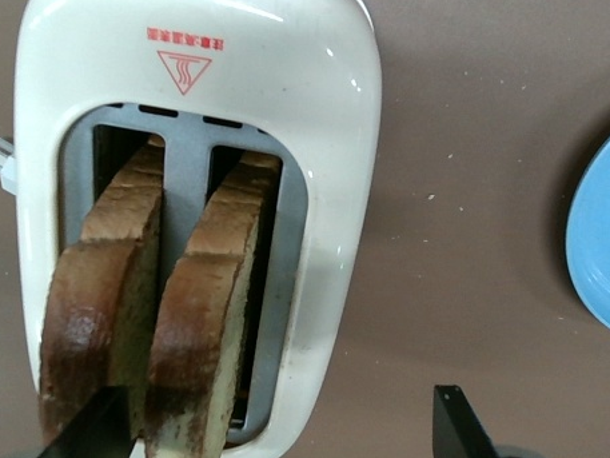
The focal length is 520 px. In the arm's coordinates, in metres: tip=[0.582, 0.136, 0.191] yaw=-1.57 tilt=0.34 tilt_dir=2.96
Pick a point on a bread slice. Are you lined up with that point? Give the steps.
Bread slice: at (196, 349)
Where the gripper would land: (294, 321)
Gap right in the picture ≈ -0.021 m
Gap up in the picture ≈ 0.029 m, ignoring height (the point only appears below the landing spot because of the viewpoint)
Picture right, in the arm's axes = (cos(yaw), sin(yaw)) = (cos(-1.57), sin(-1.57)) = (0.001, -1.000)
Picture up, in the arm's axes = (-sin(yaw), cos(yaw)) = (1.000, 0.001)
Move = gap right × picture right + gap up × picture up = -0.021 × (0.001, -1.000) + 0.029 × (1.000, 0.001) = (0.029, 0.021) m
Target = tip + move = (0.582, 0.136) + (0.029, 0.021) = (0.611, 0.157) m
Length of the move = √(0.029² + 0.021²) = 0.036 m
Lined up (within 0.02 m)? 0.036 ≥ 0.02, so no
